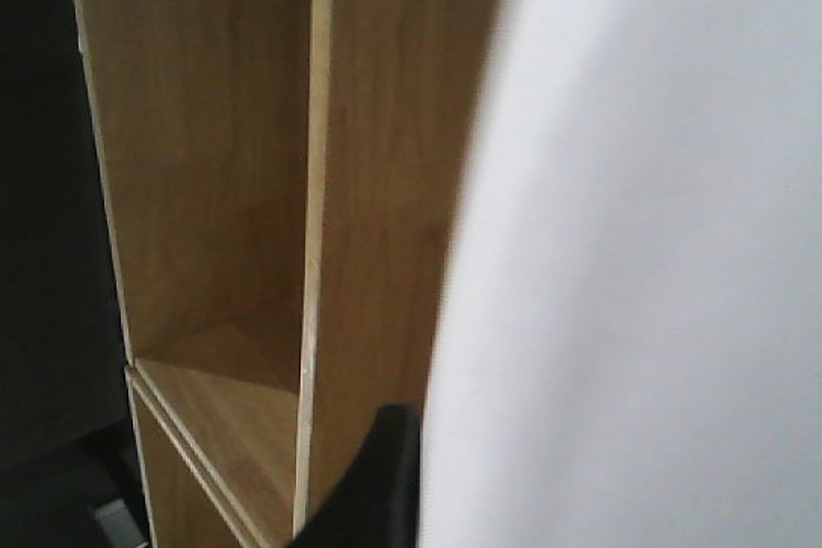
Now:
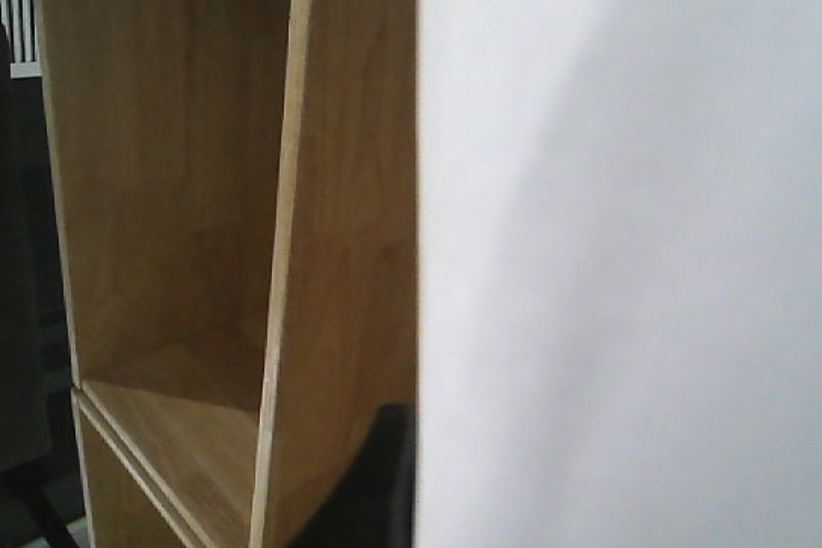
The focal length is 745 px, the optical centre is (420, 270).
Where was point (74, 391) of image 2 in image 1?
[128, 369]
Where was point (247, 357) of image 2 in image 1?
[300, 336]
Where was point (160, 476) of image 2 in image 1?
[209, 459]
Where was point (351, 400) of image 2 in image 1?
[396, 392]
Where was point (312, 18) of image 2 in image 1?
out of view
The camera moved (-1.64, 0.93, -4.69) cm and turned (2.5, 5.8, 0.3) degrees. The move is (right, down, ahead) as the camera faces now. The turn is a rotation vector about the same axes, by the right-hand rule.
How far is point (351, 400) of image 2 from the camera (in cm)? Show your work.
Match in image 1: (396, 392)
Lens distortion: small
Corrected for the turn = (396, 392) rotated by (-2.5, -5.8, -0.3) degrees = (320, 427)
Parallax in x = 320 − 351 = -31 px
Pixels from centre = 320 − 420 = -100 px
Depth = (focal length × move right − pixels from centre × move ahead) ÷ parallax = (745 × (-1.64) − (-100) × (-4.69)) ÷ (-31) = (-1221.8 − 469) ÷ (-31) = -1690.8 ÷ (-31) = 54.5 cm
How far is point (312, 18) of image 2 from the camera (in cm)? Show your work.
Match in image 1: out of view, so can't triangulate
Depth ≈ 37.6 cm
